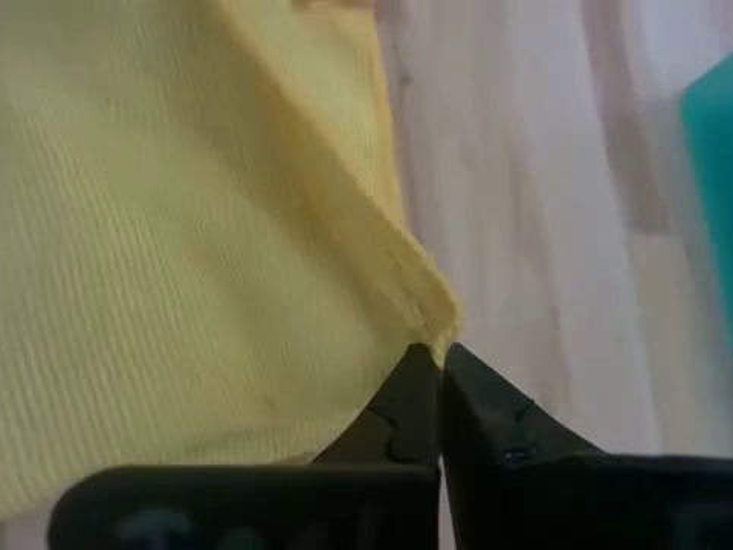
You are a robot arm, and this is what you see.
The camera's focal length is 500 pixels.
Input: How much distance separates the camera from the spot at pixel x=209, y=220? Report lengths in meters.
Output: About 0.149 m
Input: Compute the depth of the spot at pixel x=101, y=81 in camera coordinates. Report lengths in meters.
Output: About 0.147 m
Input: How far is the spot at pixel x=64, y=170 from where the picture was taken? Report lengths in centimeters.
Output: About 13.5 cm
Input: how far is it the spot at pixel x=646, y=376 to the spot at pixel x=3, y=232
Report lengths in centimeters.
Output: About 23.2 cm
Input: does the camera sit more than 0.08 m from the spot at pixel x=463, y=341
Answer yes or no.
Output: Yes
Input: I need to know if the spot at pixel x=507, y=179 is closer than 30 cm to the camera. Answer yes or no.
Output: Yes
